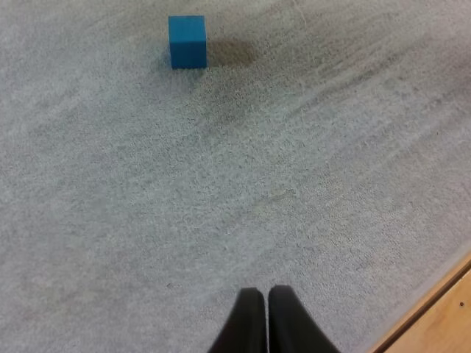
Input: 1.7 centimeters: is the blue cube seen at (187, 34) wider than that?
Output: Yep
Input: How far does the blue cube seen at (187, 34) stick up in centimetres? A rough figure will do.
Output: 4
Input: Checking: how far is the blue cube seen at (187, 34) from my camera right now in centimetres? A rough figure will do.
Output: 49
